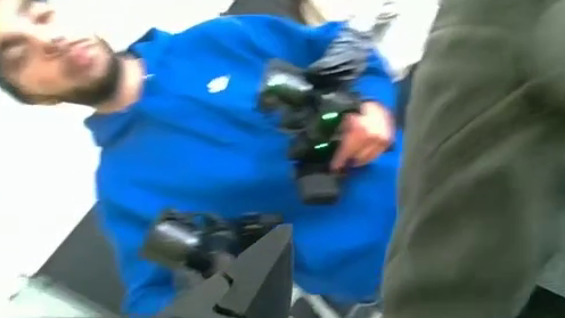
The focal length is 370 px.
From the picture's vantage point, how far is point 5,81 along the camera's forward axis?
737 mm

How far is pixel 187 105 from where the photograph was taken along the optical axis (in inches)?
29.44

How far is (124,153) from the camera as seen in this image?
0.773 m

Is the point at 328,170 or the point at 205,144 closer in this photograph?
the point at 328,170

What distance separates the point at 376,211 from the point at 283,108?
11.34 inches

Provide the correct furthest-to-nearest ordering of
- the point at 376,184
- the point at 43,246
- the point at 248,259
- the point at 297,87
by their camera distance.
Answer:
1. the point at 43,246
2. the point at 376,184
3. the point at 297,87
4. the point at 248,259

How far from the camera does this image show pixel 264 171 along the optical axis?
71.4 cm

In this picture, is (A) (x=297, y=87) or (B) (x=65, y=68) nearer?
(A) (x=297, y=87)

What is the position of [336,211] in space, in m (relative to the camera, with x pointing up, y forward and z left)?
(-0.103, 0.712, -0.107)

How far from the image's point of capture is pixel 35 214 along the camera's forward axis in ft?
6.433

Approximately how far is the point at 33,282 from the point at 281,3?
189.5cm

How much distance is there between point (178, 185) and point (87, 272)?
56.79 inches

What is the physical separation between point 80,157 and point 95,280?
623mm

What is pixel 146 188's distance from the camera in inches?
29.73

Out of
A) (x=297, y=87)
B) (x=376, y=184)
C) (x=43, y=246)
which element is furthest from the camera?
(x=43, y=246)

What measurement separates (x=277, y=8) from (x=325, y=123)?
5.308ft

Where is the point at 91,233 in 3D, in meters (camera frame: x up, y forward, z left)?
(-0.365, 1.875, 0.930)

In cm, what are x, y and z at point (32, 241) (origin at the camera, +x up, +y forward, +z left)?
(-41.5, 194.3, 125.1)

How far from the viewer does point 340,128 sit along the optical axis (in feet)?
1.891

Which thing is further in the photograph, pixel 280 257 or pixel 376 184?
pixel 376 184

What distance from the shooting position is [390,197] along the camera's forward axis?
0.702 meters

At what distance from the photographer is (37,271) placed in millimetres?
1915

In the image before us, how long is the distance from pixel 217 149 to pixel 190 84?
5.71 inches
